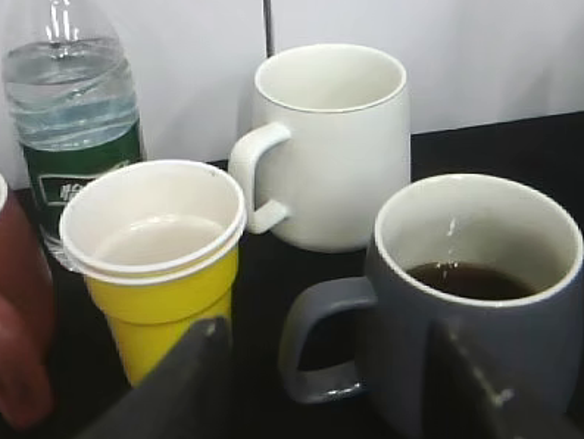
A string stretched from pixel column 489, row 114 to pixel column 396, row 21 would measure 4 inches.
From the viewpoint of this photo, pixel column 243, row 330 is 14 inches away.
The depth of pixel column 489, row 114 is 20 inches.
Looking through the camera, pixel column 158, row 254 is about 12 inches away.
